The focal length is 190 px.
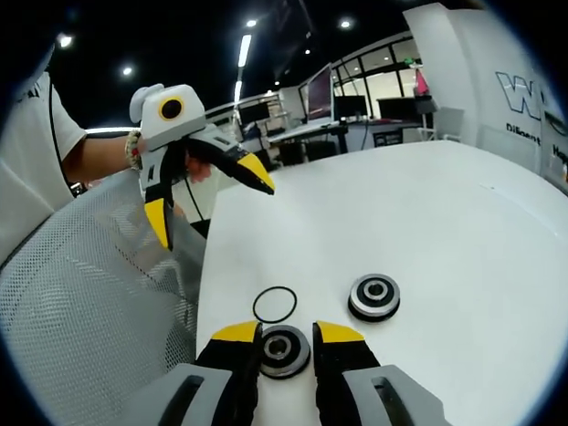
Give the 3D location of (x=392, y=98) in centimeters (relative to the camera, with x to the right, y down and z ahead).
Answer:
(172.9, -190.9, 236.6)

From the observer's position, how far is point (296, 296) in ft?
0.567

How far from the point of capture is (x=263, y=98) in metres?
4.287

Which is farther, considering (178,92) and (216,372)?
(178,92)

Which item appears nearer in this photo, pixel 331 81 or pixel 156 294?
pixel 156 294

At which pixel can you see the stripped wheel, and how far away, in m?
[284, 350], 0.108 m

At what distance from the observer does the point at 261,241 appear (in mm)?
271

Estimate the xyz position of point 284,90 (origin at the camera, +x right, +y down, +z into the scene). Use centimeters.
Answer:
(-0.3, -317.3, 427.3)

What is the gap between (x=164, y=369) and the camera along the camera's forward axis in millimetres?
115

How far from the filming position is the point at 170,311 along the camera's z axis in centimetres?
17.7

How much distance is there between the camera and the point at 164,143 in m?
0.180

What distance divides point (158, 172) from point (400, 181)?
1.356ft

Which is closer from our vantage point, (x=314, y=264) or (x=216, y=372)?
(x=216, y=372)

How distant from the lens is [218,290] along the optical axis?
0.200m

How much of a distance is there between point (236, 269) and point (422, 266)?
21.7 cm

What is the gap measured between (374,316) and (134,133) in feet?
1.228

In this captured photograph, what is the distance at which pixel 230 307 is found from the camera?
0.572 feet

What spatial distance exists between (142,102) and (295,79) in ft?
16.877
